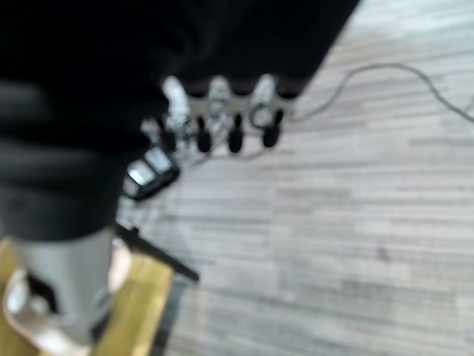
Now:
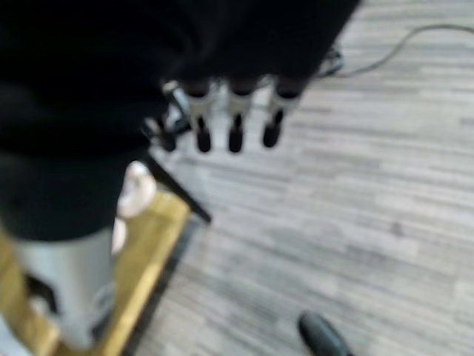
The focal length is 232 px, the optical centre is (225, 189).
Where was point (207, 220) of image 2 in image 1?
[195, 279]
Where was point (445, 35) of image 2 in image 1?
[376, 73]
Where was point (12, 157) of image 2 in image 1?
on the gripper
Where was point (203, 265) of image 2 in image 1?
[196, 333]
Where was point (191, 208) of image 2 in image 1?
[175, 269]
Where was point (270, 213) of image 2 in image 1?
[258, 259]
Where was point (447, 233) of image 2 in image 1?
[431, 249]
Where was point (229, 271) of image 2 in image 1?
[227, 335]
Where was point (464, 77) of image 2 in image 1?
[402, 105]
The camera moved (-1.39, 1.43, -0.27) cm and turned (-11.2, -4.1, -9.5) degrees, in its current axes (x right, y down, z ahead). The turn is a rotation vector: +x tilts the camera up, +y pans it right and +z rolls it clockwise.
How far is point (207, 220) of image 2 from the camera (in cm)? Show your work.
Same point in image 1: (195, 279)
Lens distortion: small
Corrected for the turn = (195, 279) rotated by (11.2, 4.1, 9.5) degrees = (203, 225)
Shift in y = 225 - 220 = 5 px, too small to triangulate
Depth ≈ 71.9 cm
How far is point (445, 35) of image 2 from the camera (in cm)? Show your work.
Same point in image 1: (376, 73)
Lens distortion: small
Corrected for the turn = (376, 73) rotated by (11.2, 4.1, 9.5) degrees = (447, 35)
Shift in x = 447 - 445 = 2 px, too small to triangulate
Depth ≈ 76.5 cm
